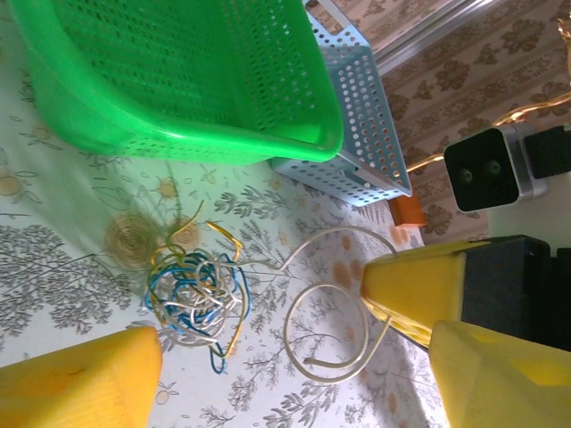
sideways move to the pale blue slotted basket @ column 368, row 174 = Right 0.086 meters
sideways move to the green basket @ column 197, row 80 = Left 0.093 meters
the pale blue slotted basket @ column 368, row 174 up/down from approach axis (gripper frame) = Down 0.058 meters
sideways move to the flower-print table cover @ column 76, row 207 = Left 0.137 meters
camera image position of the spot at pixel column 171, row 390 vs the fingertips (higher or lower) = Lower
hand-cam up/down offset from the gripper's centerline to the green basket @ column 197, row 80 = Up 0.042 meters
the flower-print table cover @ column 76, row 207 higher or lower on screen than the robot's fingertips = Higher
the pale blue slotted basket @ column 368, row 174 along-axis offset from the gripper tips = 0.302 meters
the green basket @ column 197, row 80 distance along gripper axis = 0.295 meters
